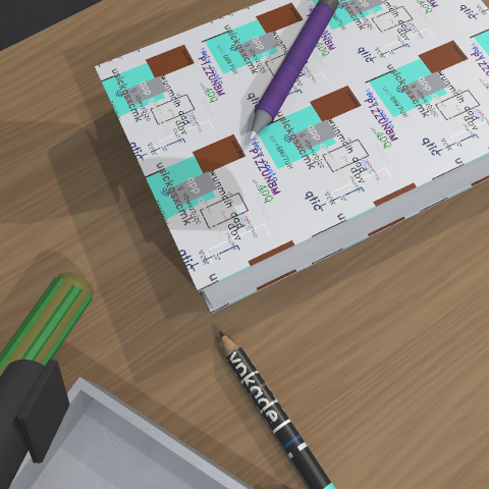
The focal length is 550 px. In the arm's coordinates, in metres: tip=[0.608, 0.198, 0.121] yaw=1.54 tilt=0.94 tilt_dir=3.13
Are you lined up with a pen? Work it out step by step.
Pen: at (275, 417)
Going straight down, the gripper lands at: (304, 430)
Error right in the image ≈ -0.012 m
Error up in the image ≈ 0.005 m
Image right, in the arm's axes = (cos(yaw), sin(yaw)) = (cos(1.54), sin(1.54)) = (0.031, 1.000)
Image up, in the arm's axes = (-sin(yaw), cos(yaw)) = (-1.000, 0.031)
Move = error right × image right + error up × image up = -0.012 × (0.031, 1.000) + 0.005 × (-1.000, 0.031) = (-0.005, -0.012) m
Target = tip + move = (0.608, 0.198) + (-0.005, -0.012) = (0.603, 0.186) m
Distance to move = √((-0.005)² + (-0.012)²) = 0.013 m
Lined up (within 0.02 m)? 0.013 < 0.02, so yes
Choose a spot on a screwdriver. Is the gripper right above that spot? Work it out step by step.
Screwdriver: at (39, 332)
Going straight down, the gripper lands at: (304, 430)
Error right in the image ≈ -0.113 m
Error up in the image ≈ 0.038 m
Image right, in the arm's axes = (cos(yaw), sin(yaw)) = (cos(1.54), sin(1.54)) = (0.031, 1.000)
Image up, in the arm's axes = (-sin(yaw), cos(yaw)) = (-1.000, 0.031)
Move = error right × image right + error up × image up = -0.113 × (0.031, 1.000) + 0.038 × (-1.000, 0.031) = (-0.042, -0.112) m
Target = tip + move = (0.608, 0.198) + (-0.042, -0.112) = (0.566, 0.086) m
Distance to move = √((-0.042)² + (-0.112)²) = 0.120 m
Lined up (within 0.02 m)? 0.120 ≥ 0.02, so no
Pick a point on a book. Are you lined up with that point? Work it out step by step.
Book: at (336, 134)
Going straight down, the gripper lands at: (304, 430)
Error right in the image ≈ 0.014 m
Error up in the image ≈ 0.127 m
Image right, in the arm's axes = (cos(yaw), sin(yaw)) = (cos(1.54), sin(1.54)) = (0.031, 1.000)
Image up, in the arm's axes = (-sin(yaw), cos(yaw)) = (-1.000, 0.031)
Move = error right × image right + error up × image up = 0.014 × (0.031, 1.000) + 0.127 × (-1.000, 0.031) = (-0.127, 0.018) m
Target = tip + move = (0.608, 0.198) + (-0.127, 0.018) = (0.481, 0.216) m
Distance to move = √((-0.127)² + 0.018²) = 0.128 m
Lined up (within 0.02 m)? 0.128 ≥ 0.02, so no
